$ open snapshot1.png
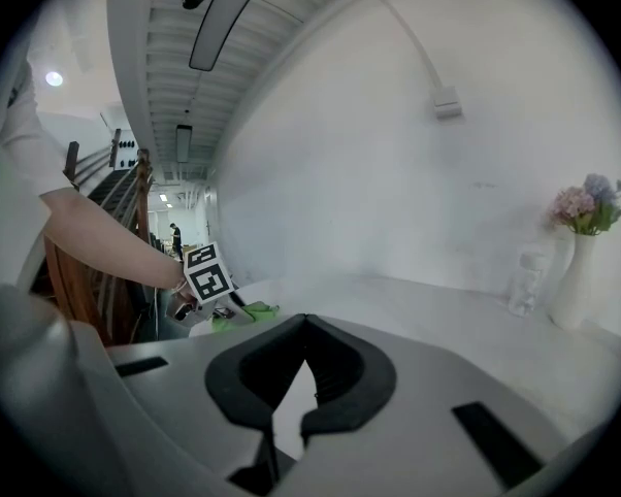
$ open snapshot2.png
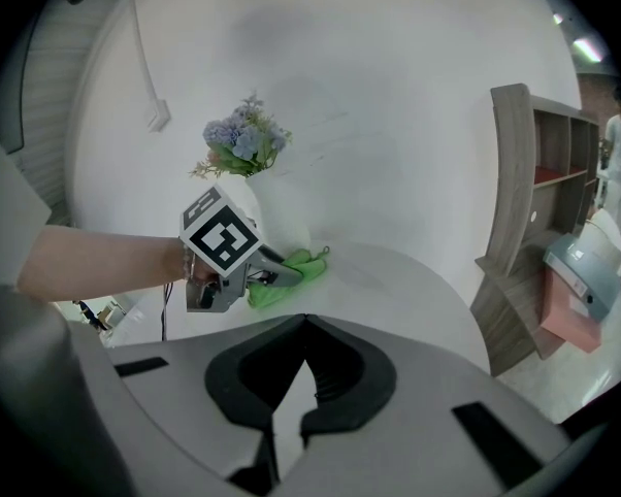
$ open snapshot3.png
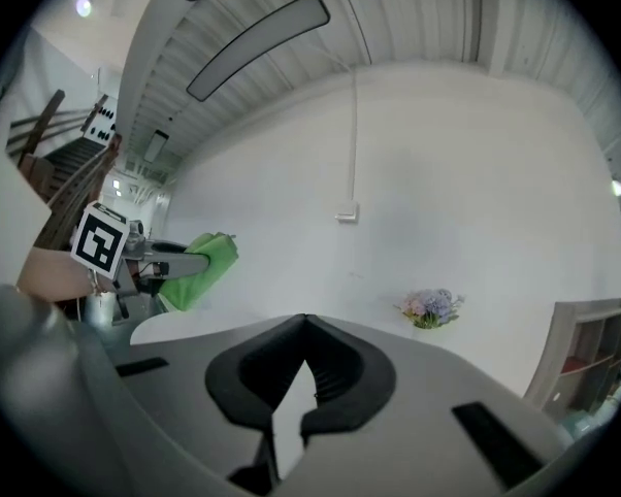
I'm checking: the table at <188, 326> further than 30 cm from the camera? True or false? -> true
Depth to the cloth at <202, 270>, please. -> Roughly 22.6 cm.
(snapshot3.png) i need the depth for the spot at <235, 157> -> 122.2 cm or so.
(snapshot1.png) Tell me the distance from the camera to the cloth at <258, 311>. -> 34.4 cm.
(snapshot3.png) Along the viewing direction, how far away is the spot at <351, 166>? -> Close to 68.9 cm.
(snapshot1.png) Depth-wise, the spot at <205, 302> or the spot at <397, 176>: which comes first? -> The spot at <205, 302> is closest.
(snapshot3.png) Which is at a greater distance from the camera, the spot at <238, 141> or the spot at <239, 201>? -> the spot at <238, 141>
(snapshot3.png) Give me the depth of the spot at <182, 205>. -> Somewhere near 175.1 cm.
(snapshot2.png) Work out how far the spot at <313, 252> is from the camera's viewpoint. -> Roughly 35.5 cm.
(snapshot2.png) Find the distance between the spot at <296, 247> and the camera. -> About 33.0 cm.
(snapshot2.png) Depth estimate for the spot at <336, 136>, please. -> 32.8 cm from the camera.
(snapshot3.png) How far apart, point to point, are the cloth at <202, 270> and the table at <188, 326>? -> About 52.8 cm, straight-line.
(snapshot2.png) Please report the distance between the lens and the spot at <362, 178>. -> Depth: 37.7 cm.
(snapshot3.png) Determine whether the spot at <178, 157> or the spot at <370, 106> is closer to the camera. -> The spot at <370, 106> is closest.
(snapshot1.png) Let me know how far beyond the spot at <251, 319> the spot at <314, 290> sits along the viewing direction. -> 20.4 cm.
